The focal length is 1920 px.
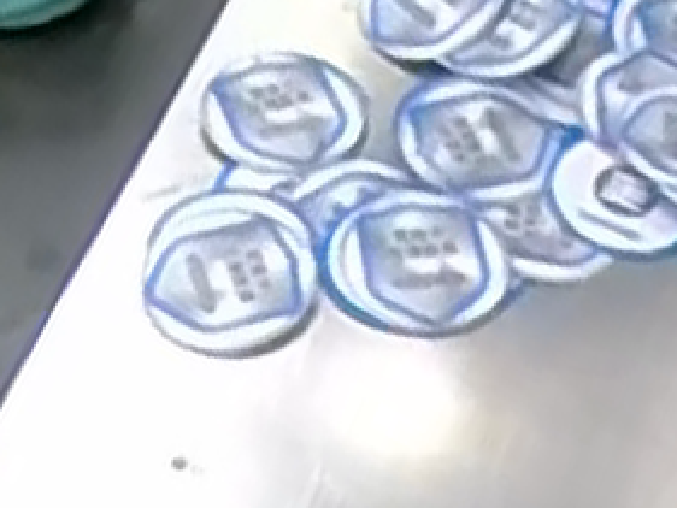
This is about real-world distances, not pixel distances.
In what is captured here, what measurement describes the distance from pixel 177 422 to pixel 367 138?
0.113m

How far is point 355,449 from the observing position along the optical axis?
0.501 metres

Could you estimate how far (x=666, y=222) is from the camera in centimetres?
55.9

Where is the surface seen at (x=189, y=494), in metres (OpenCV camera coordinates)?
(-0.038, 0.062, 0.494)

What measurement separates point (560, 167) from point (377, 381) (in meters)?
0.097

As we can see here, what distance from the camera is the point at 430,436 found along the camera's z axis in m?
0.506

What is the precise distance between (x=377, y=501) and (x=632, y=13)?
0.199m

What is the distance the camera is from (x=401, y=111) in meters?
0.581

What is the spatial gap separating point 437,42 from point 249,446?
16.0 cm

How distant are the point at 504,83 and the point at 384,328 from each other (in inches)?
3.89

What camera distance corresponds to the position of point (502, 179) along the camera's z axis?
56.8cm

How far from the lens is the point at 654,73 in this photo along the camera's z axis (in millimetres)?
591

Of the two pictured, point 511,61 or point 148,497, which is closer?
point 148,497

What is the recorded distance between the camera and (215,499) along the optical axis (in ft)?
1.607

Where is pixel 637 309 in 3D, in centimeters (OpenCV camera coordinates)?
(8.5, 1.6, 54.3)

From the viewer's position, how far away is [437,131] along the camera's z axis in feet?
1.888

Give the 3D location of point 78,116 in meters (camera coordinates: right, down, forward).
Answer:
(-0.082, -0.043, 0.609)

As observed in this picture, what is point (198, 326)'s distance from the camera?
0.528 m

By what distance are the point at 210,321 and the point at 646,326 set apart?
4.82 inches
